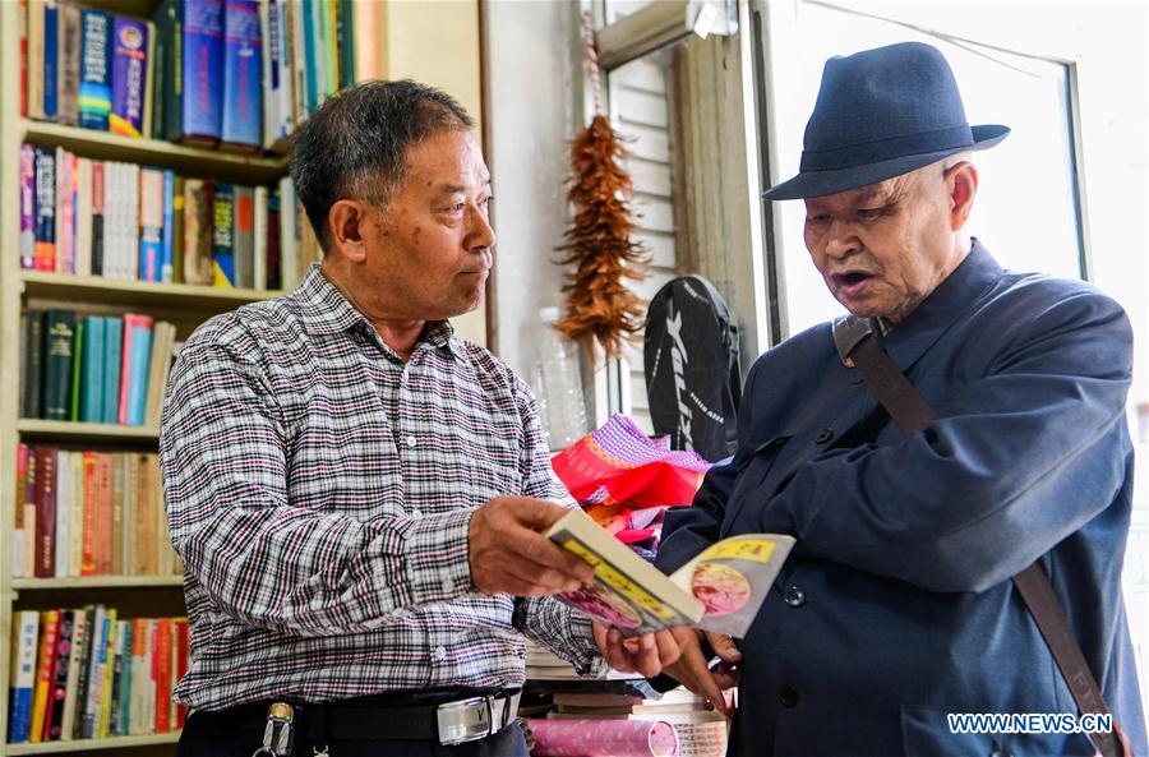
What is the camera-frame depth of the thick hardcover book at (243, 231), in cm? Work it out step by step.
Opposite edges: (244, 187), (244, 289)
True span across the view ≈ 27.7 cm
Span in the image = 289 − 187 = 102 px
Focal length ≈ 1230 px
Depth = focal length × true span ÷ span in the image = 1230 × 27.7 ÷ 102 = 334.0 cm
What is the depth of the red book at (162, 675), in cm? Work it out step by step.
Opposite edges: (161, 619), (161, 732)
True span across the view ≈ 28.5 cm
Span in the image = 732 − 619 = 113 px
Depth = focal length × true span ÷ span in the image = 1230 × 28.5 ÷ 113 = 310.2 cm
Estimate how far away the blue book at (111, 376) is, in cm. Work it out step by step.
Opposite edges: (114, 315), (109, 423)
True span across the view ≈ 27.8 cm
Span in the image = √((114 − 109)² + (423 − 315)²) = 108 px
Depth = focal length × true span ÷ span in the image = 1230 × 27.8 ÷ 108 = 316.6 cm
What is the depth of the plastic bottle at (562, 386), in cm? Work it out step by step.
Opposite edges: (551, 306), (569, 445)
True span across the view ≈ 33.3 cm
Span in the image = √((569 − 551)² + (445 − 306)²) = 140 px
Depth = focal length × true span ÷ span in the image = 1230 × 33.3 ÷ 140 = 292.6 cm
